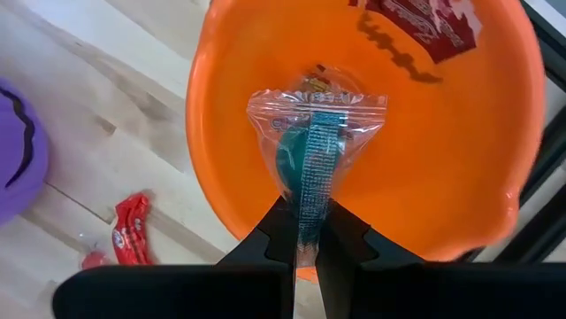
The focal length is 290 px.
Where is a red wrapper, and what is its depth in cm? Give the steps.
Pixel: (128, 234)
Endpoints: (114, 230), (145, 229)
Apparent size = sqrt((145 - 114)^2 + (230 - 229)^2) = 31 px
Physical size ≈ 2.8 cm
Depth = focal length * physical size / apparent size = 290 * 2.8 / 31 = 26.2 cm
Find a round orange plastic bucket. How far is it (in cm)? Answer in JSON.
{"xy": [437, 177], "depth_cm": 18.0}
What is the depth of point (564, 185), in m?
0.27
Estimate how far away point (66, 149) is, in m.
0.27
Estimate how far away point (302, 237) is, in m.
0.09
